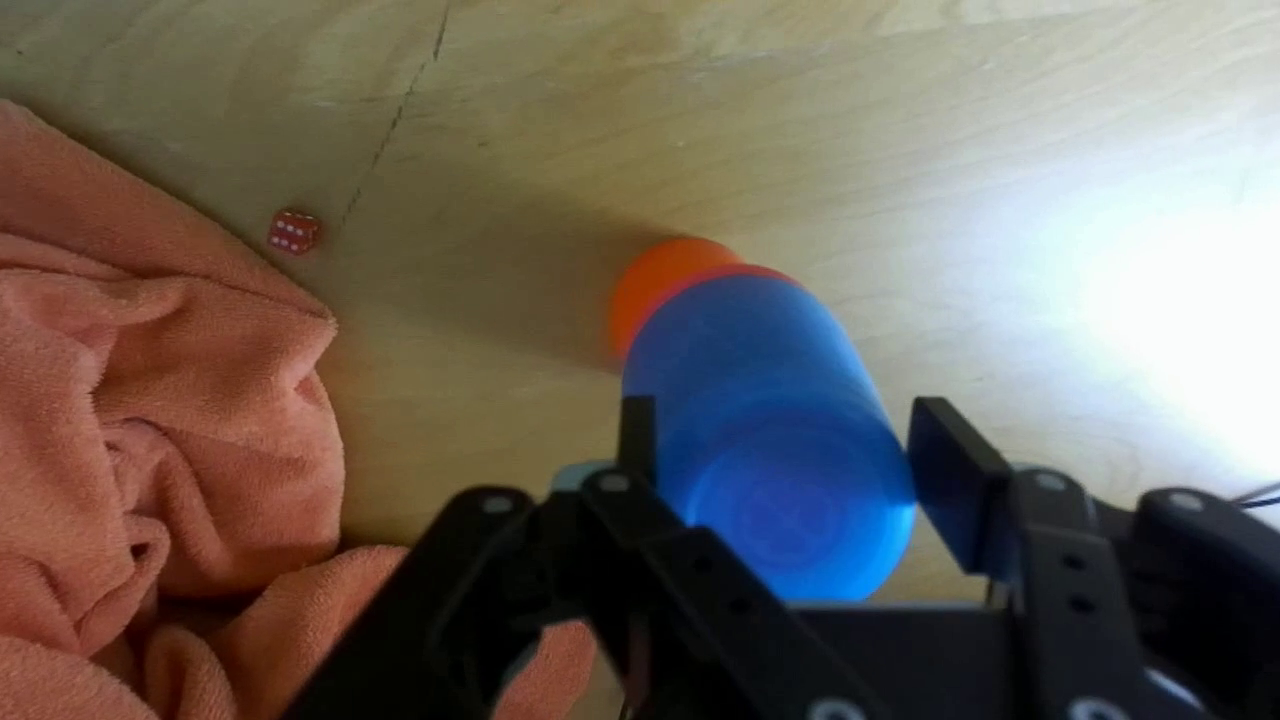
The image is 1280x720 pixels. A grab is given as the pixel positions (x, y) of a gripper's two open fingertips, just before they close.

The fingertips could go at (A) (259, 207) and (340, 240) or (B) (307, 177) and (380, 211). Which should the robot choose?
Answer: A

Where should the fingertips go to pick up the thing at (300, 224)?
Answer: [[255, 211], [341, 245]]

